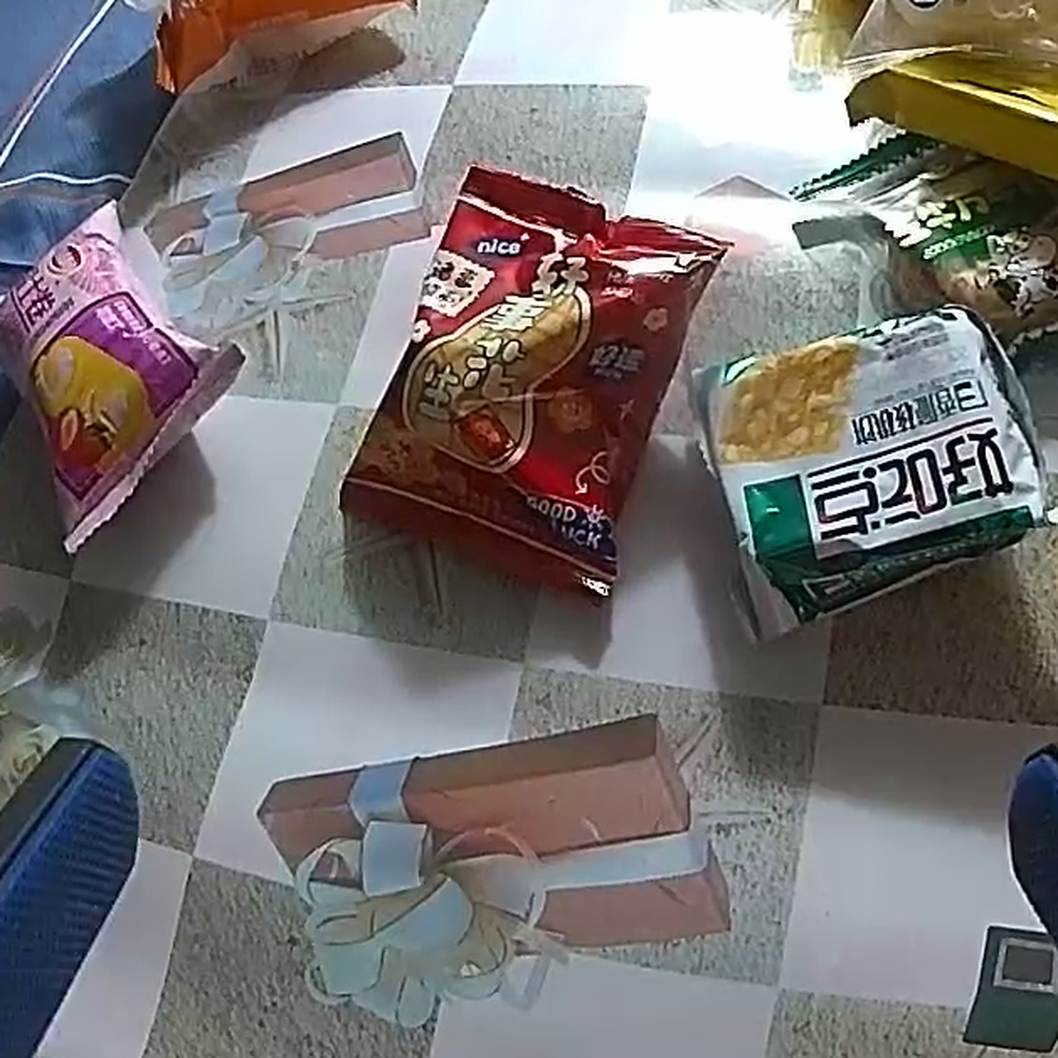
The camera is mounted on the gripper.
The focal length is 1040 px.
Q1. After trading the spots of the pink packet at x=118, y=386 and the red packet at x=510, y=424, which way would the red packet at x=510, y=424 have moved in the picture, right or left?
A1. left

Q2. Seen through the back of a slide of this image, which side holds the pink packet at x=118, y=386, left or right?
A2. right

